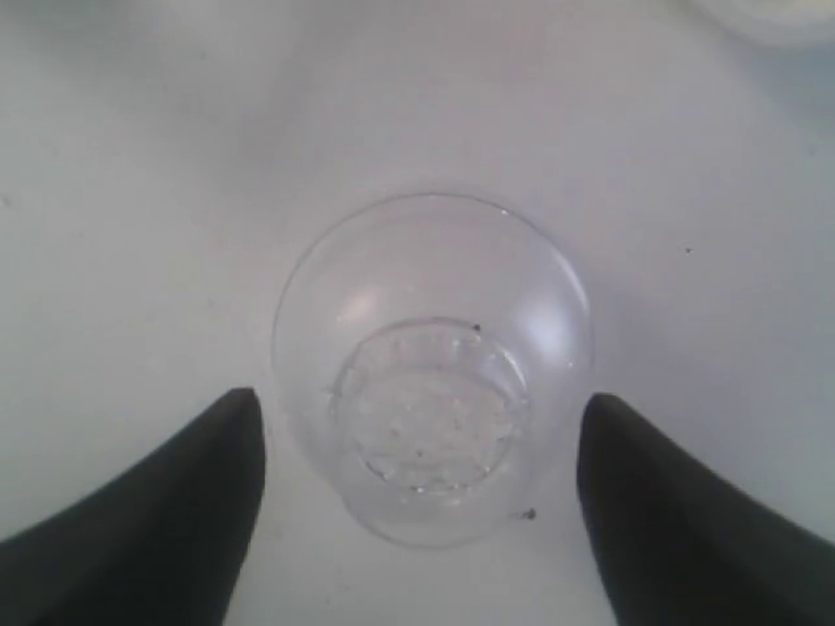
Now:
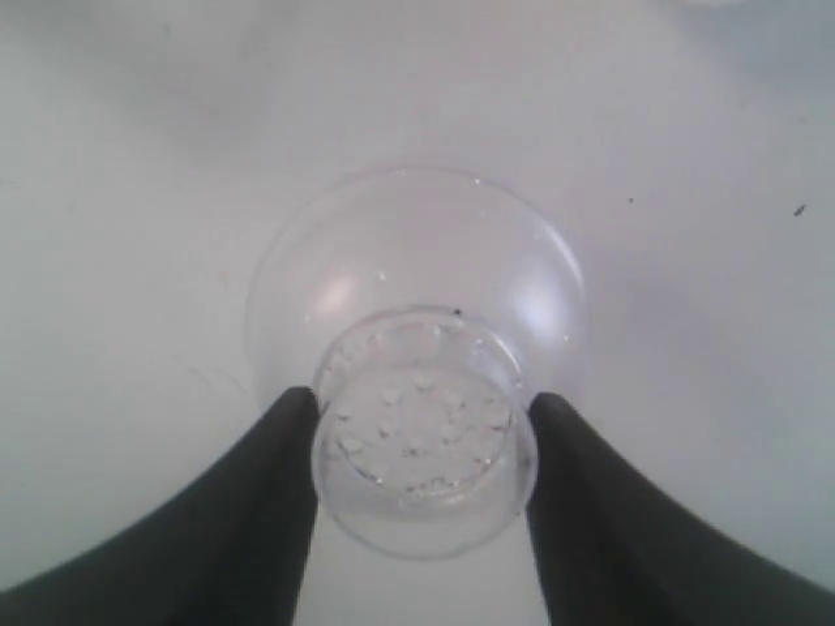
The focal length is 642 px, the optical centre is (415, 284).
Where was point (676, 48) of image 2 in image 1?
[742, 81]
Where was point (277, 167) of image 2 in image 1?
[304, 193]
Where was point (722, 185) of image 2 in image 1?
[789, 230]
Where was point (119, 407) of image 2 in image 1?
[117, 448]
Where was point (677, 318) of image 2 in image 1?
[736, 375]
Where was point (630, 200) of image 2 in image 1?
[687, 242]
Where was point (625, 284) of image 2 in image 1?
[679, 335]
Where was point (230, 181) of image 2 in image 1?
[253, 206]
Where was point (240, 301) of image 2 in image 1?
[256, 336]
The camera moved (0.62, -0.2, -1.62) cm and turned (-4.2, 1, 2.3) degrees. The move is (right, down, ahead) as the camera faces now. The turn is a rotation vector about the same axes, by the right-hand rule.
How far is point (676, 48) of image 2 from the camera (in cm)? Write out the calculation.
Match in image 1: (742, 81)
Lens distortion: small
With the camera's turn undone = (742, 81) rotated by (4.2, -1, -2.3) degrees = (727, 17)
Parallax in x = 727 - 676 = 51 px
Pixels from centre = 727 - 415 = 312 px
Depth = (focal length * move right - pixels from centre * move ahead) / parallax = (642 * 0.62 - 312 * (-1.62)) / 51 = (398.04 - (-505.44)) / 51 = 903.48 / 51 = 17.7 cm
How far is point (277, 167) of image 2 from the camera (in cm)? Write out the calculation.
Match in image 1: (304, 193)
Lens distortion: small
With the camera's turn undone = (304, 193) rotated by (4.2, -1, -2.3) degrees = (286, 149)
Parallax in y = 149 - 167 = -18 px
Pixels from centre = 149 - 284 = -135 px
Depth = (focal length * move down - pixels from centre * move ahead) / parallax = (642 * (-0.2) - (-135) * (-1.62)) / (-18) = (-128.4 - 218.7) / (-18) = -347.1 / (-18) = 19.3 cm
